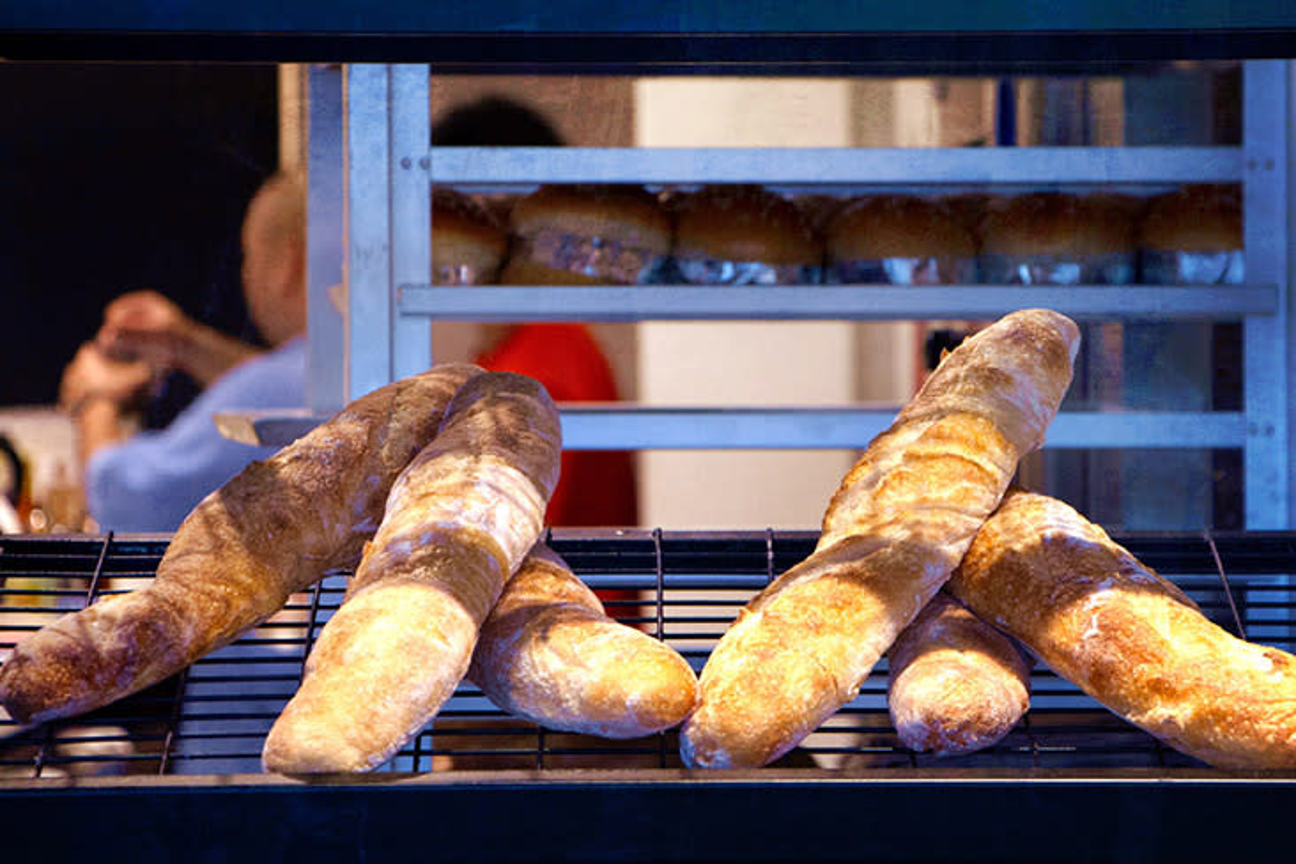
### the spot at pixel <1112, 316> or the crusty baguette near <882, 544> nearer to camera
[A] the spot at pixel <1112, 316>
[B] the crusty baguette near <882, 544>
B

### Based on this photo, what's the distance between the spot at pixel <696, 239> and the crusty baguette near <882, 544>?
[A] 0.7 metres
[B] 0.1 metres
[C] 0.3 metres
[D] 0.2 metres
A

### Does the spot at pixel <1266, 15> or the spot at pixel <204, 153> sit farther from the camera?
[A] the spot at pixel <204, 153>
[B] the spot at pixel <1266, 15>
A

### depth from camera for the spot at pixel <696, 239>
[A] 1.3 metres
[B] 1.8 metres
B

